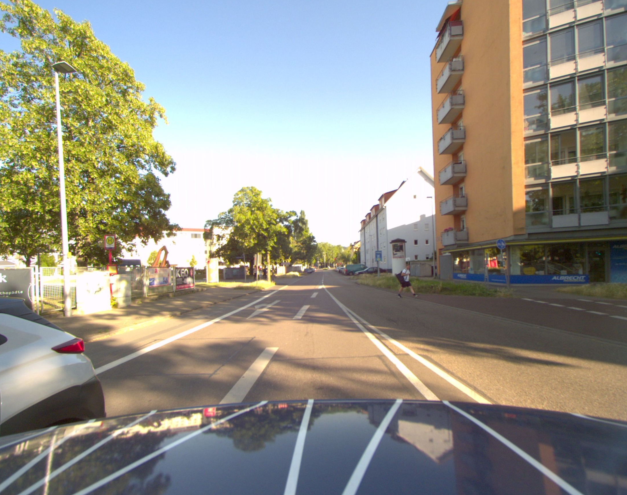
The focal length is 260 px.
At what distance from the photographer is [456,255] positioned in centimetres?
2367

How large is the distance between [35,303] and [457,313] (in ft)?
46.4

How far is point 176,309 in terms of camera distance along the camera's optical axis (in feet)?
36.7

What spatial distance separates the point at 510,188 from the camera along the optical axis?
1628cm

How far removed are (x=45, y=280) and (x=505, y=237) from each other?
22.9 metres

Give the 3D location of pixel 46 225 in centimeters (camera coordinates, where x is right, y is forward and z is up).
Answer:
(-1315, 1287, 105)

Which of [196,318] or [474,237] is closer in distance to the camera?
[196,318]

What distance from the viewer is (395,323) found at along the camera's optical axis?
7.61 metres

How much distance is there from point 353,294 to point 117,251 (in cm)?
1233

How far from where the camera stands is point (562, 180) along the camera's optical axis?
1489 cm

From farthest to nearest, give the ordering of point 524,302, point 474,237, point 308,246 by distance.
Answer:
1. point 308,246
2. point 474,237
3. point 524,302

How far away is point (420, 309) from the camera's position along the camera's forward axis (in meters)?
10.2

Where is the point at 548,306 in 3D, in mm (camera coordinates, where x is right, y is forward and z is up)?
(9047, 10037, -2308)

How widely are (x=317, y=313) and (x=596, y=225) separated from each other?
15927 mm

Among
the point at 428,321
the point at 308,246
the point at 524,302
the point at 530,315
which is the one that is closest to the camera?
the point at 428,321

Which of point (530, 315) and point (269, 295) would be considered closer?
point (530, 315)

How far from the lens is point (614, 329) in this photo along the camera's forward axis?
6696 millimetres

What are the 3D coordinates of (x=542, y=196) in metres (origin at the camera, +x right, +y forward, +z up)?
(13.86, 16.30, 3.01)

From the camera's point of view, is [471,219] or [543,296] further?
[471,219]

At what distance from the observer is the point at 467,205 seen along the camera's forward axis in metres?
21.5

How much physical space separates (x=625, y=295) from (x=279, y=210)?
2187 cm

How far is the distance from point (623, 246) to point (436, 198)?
1448 cm

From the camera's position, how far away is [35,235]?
13673 millimetres
